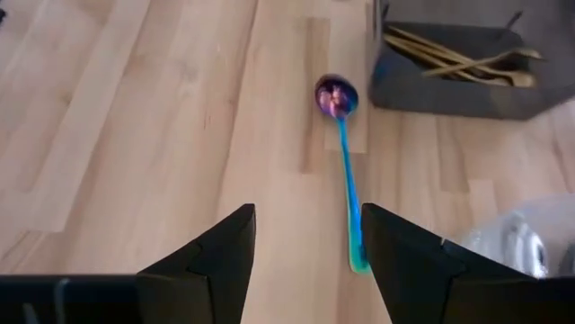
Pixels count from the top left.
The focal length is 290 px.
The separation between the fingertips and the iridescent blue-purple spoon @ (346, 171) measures 0.174 m.
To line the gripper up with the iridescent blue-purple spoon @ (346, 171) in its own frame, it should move 0.047 m right and 0.048 m down.
